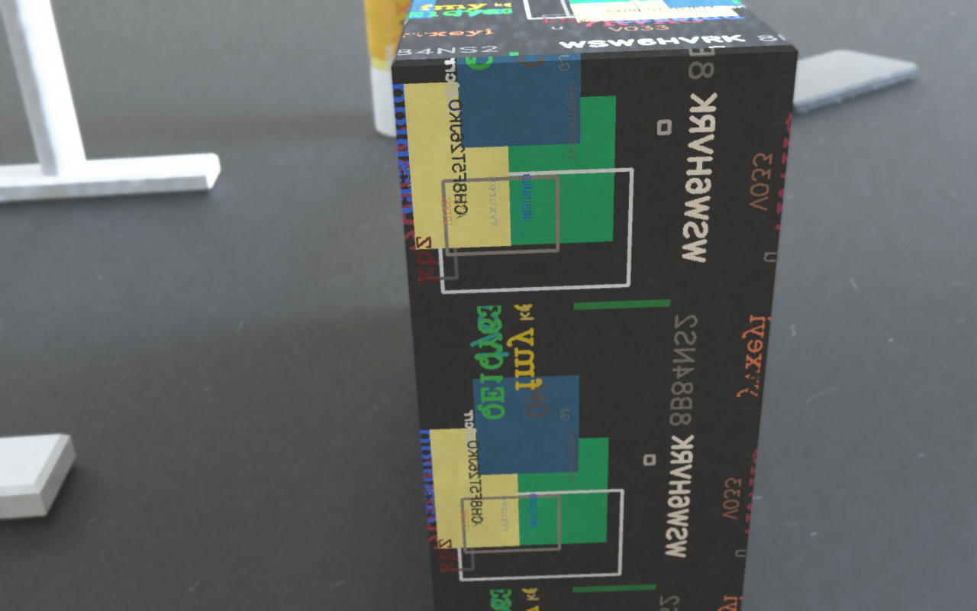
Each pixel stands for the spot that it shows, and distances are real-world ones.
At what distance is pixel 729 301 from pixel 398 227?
0.339 m

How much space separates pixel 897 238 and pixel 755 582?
24.9 centimetres

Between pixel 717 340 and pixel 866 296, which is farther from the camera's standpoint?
pixel 866 296

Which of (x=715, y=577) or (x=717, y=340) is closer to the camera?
(x=717, y=340)

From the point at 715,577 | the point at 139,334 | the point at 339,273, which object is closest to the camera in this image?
the point at 715,577

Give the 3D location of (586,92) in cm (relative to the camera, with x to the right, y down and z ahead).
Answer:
(1.5, -3.2, 15.2)

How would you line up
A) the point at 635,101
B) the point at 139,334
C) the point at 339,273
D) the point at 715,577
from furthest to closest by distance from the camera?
the point at 339,273, the point at 139,334, the point at 715,577, the point at 635,101

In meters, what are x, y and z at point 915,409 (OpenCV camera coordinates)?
(0.143, 0.035, 0.337)

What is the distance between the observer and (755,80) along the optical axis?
15.1cm

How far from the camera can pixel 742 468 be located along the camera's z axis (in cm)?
18.4

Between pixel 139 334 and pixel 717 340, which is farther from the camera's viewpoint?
pixel 139 334

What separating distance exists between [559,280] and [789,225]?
341 mm

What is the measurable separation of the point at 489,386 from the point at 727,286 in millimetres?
44

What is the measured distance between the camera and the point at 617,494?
0.186m

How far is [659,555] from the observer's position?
0.633ft

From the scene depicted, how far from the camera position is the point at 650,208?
0.526ft

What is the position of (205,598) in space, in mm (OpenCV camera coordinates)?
(-75, 78, 269)

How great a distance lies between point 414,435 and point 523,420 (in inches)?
6.31

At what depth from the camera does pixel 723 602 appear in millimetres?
198

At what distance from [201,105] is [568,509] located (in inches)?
23.14

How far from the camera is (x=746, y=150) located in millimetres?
156

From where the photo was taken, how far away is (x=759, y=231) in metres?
0.162

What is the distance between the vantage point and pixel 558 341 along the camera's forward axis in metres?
0.171
